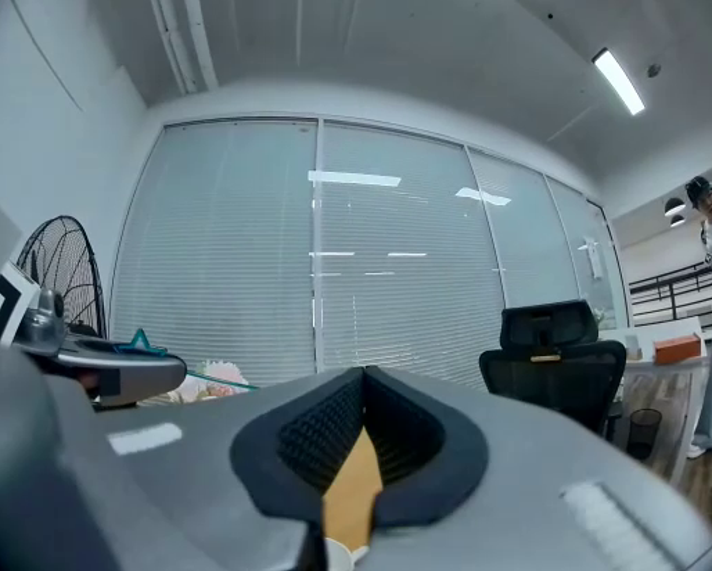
The distance from the camera to the point at [327, 398] is 77 millimetres.
Going straight from the point at [208, 204] to the point at [327, 398] covers 1188 millimetres.
The depth of the point at [312, 275] is 944 millimetres.
From the camera's viewpoint, the farther of the point at [196, 136] and the point at [549, 305] is the point at [196, 136].
From the look of it, the point at [208, 204] is 893 millimetres from the camera.
The depth of the point at [330, 198] is 1017 millimetres.
The point at [291, 132] is at a depth of 1052 millimetres.
